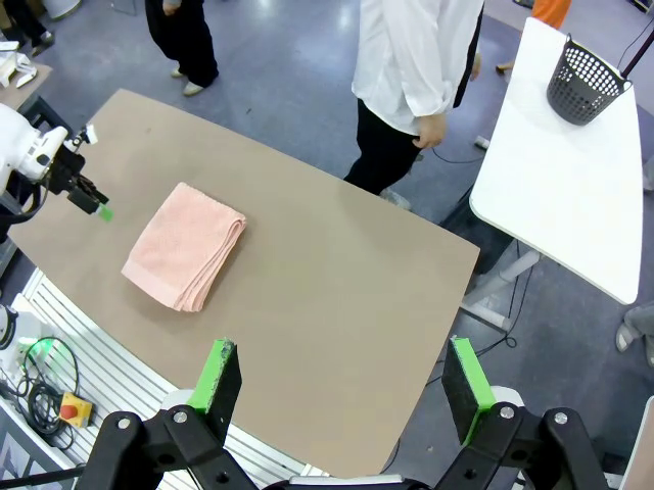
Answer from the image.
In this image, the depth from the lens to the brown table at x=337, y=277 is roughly 79.3 centimetres.
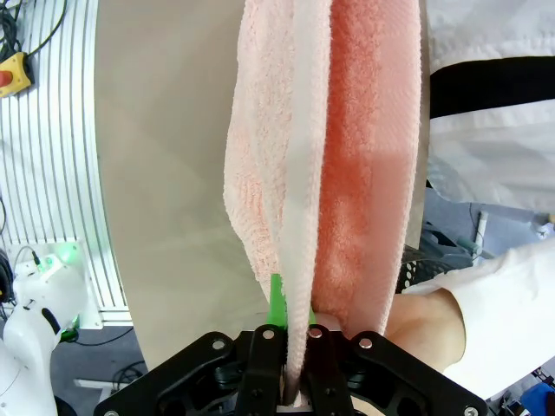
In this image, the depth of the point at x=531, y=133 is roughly 33.5 centimetres.
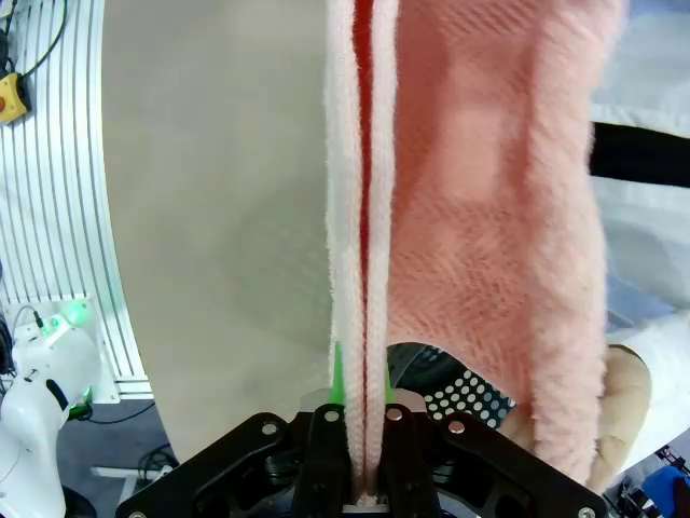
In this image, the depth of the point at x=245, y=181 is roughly 49.9 centimetres.
